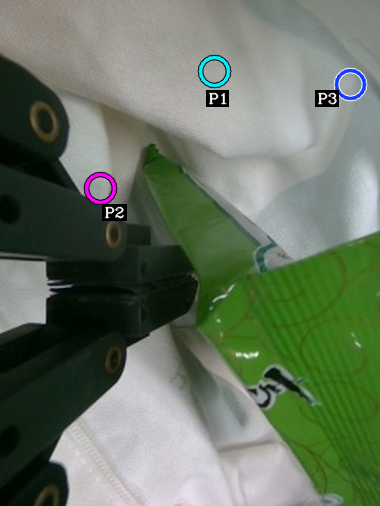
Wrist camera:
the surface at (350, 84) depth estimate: 131 mm
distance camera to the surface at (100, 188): 121 mm
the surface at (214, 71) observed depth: 109 mm
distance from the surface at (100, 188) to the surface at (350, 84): 104 mm
